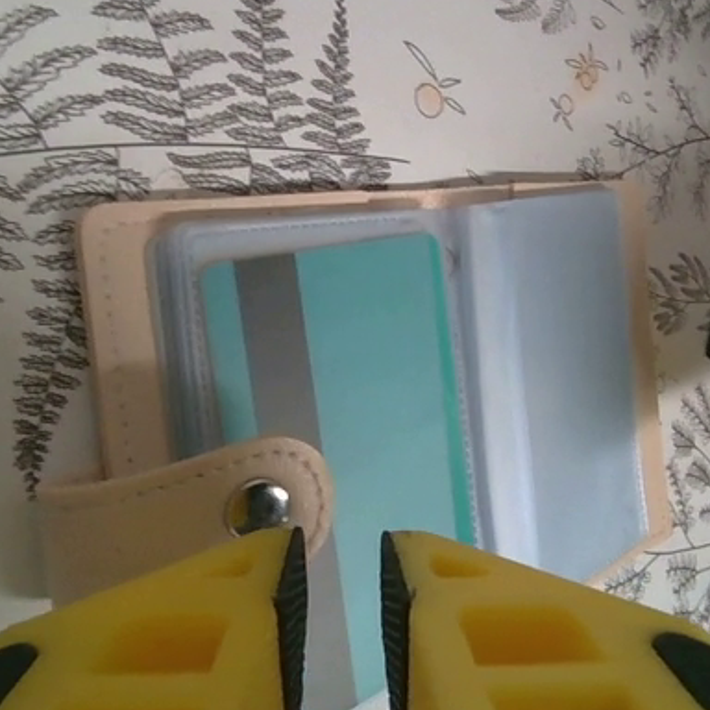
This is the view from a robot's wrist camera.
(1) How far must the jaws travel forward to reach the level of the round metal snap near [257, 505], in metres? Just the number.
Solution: 0.020
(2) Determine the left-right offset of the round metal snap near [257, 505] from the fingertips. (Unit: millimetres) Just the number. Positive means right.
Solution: -14
